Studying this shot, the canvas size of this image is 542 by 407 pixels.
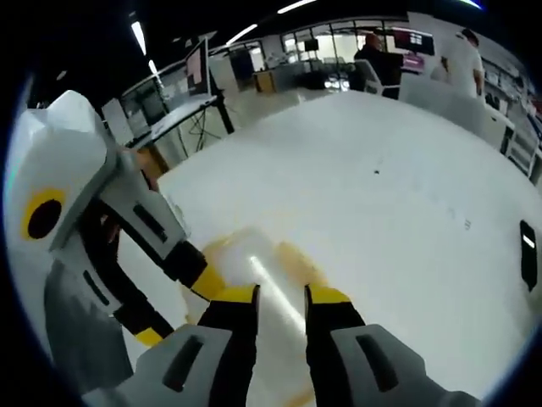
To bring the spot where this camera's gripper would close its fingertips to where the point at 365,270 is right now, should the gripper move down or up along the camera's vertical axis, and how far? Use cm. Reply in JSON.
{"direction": "down", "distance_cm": 2.5}

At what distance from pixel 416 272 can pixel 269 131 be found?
0.527 meters

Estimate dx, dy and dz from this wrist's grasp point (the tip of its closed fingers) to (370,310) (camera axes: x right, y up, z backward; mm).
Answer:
(93, -64, -32)

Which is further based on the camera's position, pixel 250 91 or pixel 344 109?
pixel 250 91

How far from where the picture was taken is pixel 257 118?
9.818ft

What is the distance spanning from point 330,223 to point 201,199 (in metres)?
0.271

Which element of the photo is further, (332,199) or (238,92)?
(238,92)

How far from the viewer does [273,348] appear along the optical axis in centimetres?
15.6

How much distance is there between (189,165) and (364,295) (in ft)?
1.833

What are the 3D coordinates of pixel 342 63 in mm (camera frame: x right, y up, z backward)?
(1674, 3766, -3394)

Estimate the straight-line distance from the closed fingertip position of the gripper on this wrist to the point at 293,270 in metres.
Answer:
0.096

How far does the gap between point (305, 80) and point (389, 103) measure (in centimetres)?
446.7

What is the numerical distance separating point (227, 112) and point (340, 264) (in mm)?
796

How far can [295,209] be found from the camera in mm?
289

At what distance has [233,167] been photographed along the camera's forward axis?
0.423m

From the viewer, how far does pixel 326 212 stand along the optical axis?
0.888 feet

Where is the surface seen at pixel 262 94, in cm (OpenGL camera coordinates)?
(-46.2, 306.7, -424.3)

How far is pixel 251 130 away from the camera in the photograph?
577 mm

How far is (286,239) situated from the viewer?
254 mm

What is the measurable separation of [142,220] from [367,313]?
0.736 ft

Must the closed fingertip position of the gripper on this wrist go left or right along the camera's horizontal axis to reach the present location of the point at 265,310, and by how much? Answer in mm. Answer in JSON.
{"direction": "left", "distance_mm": 27}

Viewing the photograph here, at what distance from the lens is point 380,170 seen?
306mm

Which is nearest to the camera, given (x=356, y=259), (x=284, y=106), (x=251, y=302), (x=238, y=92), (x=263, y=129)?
(x=251, y=302)

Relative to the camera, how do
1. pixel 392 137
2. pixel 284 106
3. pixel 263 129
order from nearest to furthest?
pixel 392 137 < pixel 263 129 < pixel 284 106

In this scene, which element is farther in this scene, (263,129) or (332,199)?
(263,129)

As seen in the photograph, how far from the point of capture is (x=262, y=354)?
15.1cm

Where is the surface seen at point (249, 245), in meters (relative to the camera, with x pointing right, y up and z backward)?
(-0.044, -0.058, -0.260)
